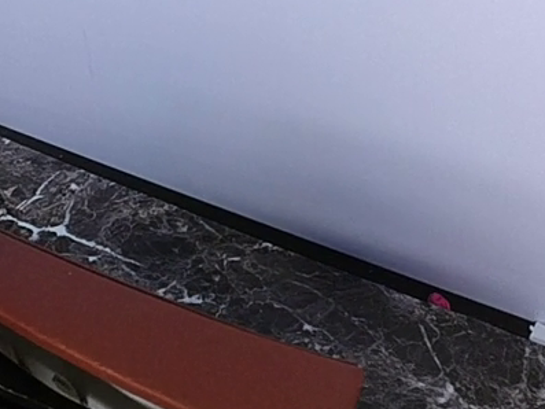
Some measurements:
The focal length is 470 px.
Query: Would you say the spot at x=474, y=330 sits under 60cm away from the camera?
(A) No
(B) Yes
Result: B
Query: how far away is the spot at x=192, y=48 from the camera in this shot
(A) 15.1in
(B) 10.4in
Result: A
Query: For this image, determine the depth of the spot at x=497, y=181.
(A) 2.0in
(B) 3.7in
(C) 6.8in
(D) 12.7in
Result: D
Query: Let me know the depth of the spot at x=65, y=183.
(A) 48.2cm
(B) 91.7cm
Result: A
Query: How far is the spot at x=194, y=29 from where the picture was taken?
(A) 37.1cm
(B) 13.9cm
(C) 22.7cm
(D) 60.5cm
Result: A
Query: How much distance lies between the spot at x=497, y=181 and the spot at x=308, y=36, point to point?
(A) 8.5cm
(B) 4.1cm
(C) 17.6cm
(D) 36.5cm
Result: C
